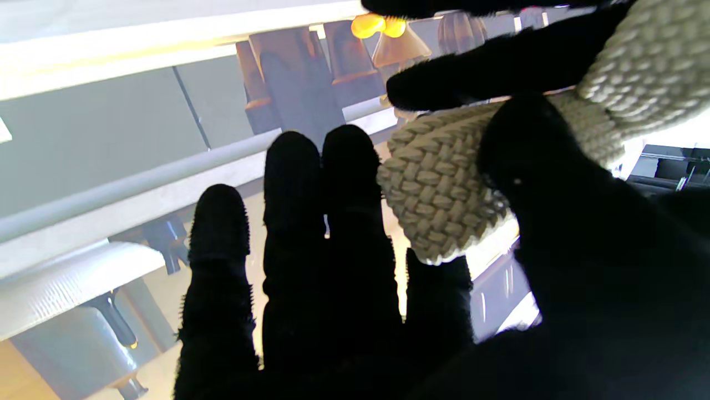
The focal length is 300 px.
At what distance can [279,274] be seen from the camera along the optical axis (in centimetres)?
8.9

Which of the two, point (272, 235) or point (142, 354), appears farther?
point (142, 354)

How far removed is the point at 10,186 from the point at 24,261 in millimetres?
64

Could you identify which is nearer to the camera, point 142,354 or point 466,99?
point 466,99

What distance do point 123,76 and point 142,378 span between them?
0.984ft

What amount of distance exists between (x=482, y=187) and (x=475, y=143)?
13mm

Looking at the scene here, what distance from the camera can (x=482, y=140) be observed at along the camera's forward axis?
82 mm

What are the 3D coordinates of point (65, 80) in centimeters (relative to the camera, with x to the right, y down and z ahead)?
(-24.6, -10.1, 25.4)

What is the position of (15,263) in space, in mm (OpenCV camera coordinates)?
(-284, 53, 248)

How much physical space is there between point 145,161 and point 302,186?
275 millimetres

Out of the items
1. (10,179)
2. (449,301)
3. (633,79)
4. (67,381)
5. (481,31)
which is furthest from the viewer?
(481,31)

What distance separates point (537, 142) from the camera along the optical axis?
2.73 inches

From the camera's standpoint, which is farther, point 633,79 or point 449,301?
point 449,301

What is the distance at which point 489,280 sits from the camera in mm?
698

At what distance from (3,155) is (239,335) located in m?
0.293

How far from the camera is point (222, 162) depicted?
32.9 centimetres

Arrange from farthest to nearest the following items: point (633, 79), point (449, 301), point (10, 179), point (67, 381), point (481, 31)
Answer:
point (481, 31), point (67, 381), point (10, 179), point (449, 301), point (633, 79)

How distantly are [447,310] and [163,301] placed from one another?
0.313 m

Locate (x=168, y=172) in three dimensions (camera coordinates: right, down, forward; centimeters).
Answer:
(-18.7, -2.8, 30.3)

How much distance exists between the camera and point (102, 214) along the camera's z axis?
0.910 feet

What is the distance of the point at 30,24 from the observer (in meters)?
0.237

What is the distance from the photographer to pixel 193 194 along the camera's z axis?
1.040 ft

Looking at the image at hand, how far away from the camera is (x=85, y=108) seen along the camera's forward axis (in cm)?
26.3
